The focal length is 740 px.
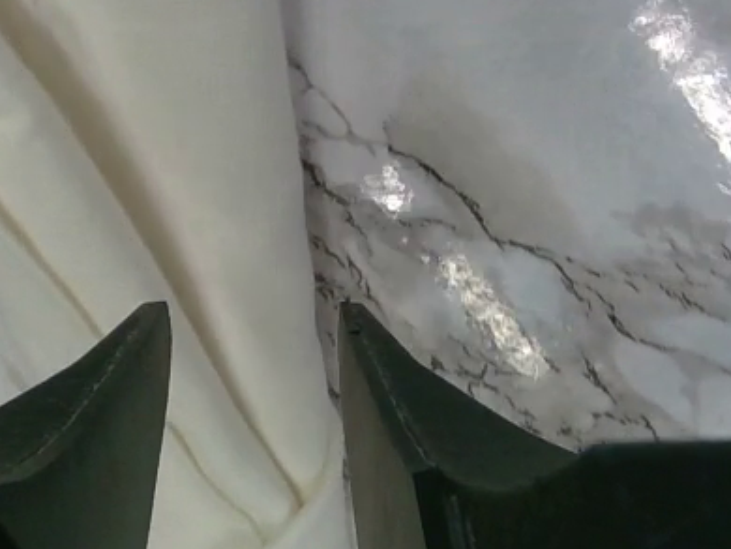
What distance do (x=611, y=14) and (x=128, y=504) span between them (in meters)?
0.132

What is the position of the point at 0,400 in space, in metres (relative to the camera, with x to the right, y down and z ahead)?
(-0.129, 0.045, 0.250)

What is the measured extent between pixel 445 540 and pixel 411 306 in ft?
0.467

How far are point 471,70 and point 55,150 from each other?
0.096 meters

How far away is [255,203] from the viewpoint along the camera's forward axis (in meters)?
0.174

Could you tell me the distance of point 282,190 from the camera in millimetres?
175

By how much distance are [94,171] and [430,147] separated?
8.0 centimetres

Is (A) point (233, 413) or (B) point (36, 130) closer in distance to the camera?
(B) point (36, 130)

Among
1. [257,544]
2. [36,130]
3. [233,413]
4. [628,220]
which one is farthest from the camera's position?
[257,544]

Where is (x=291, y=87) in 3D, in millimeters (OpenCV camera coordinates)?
(-18, -46, 176)

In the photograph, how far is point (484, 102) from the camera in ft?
0.555

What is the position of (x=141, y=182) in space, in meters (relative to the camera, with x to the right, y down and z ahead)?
(-0.055, -0.022, 0.174)

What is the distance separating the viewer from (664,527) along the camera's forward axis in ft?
0.112

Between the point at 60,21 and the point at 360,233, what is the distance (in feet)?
0.291

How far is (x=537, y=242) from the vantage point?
183 mm

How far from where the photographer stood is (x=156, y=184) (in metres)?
0.173

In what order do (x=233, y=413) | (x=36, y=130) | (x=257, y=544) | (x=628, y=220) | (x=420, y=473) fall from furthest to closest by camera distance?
(x=257, y=544), (x=233, y=413), (x=628, y=220), (x=36, y=130), (x=420, y=473)

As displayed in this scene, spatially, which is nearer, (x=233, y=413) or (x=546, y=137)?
(x=546, y=137)

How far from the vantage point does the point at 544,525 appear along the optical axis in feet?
0.150

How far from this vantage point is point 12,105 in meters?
0.151

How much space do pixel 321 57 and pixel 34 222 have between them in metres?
0.078

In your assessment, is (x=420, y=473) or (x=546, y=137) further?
(x=546, y=137)

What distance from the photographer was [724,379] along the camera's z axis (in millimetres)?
192
